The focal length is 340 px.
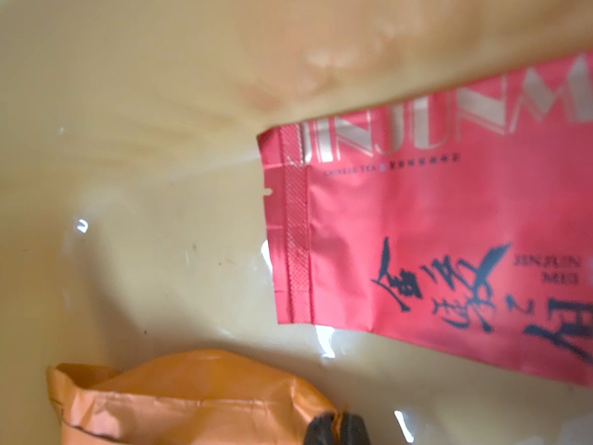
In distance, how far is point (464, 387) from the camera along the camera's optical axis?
3.20 inches

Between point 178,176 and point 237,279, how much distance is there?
0.119ft

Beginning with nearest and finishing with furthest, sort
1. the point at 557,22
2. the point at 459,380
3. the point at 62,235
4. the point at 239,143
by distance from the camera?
the point at 557,22 < the point at 459,380 < the point at 239,143 < the point at 62,235

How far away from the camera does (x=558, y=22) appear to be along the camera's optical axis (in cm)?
5.9

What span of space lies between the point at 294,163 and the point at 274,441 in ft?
0.227

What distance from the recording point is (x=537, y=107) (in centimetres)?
5.9

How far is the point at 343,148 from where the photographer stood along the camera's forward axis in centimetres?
8.4

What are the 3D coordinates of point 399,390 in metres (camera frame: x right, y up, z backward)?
(0.028, -0.043, -0.088)

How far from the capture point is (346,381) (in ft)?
0.310

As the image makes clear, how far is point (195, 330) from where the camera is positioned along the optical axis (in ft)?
0.406

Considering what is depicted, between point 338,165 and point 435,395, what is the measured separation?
62mm

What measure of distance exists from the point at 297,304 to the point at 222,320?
0.037m

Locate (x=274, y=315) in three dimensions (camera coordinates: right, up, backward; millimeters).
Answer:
(-6, -27, -106)

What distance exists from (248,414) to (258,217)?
0.171ft

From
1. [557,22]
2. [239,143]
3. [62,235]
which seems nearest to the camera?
[557,22]

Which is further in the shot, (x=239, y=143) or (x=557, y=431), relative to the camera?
(x=239, y=143)

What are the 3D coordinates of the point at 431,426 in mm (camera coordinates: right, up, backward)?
(37, -52, -87)

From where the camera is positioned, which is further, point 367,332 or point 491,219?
point 367,332

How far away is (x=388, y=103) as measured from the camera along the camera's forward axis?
0.081m

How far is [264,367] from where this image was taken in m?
0.104

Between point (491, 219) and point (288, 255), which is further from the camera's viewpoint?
point (288, 255)

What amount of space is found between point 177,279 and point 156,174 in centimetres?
3.4

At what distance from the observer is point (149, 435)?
100 mm
